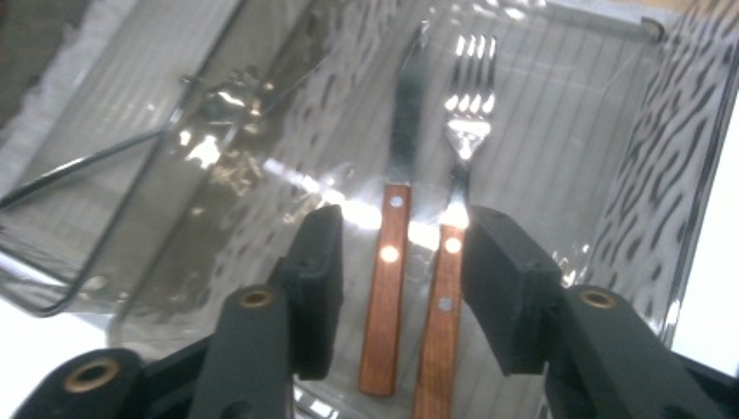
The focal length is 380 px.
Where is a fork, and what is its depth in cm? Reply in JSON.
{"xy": [471, 102], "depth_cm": 21.4}
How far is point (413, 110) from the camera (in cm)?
21.6
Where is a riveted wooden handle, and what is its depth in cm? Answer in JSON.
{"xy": [379, 367], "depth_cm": 16.7}
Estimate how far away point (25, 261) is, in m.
0.220
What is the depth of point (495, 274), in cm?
8.1
